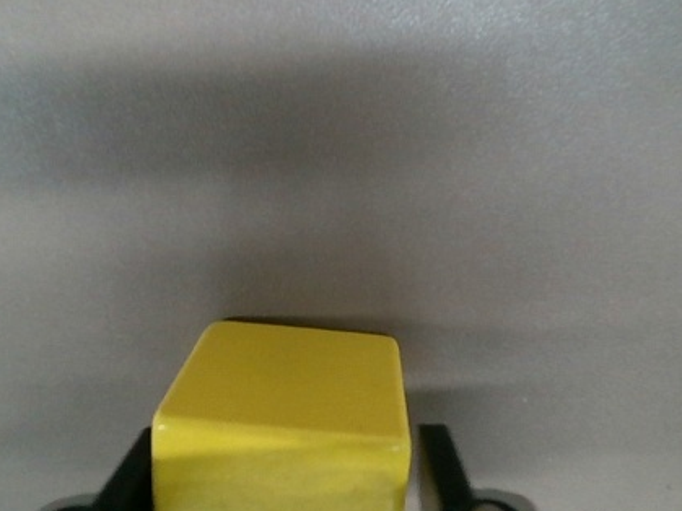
- How far back from the lens is the yellow block at (282, 466)? Give it in centimetres.
- Around 11.9 cm.
- How far is the surface at (445, 425) away from the yellow block at (282, 466)? Give it in centimetres.
- Around 6.4 cm.
- For this image, determine the depth of the surface at (445, 425). Give it in centimetres.
- Around 17.0 cm.
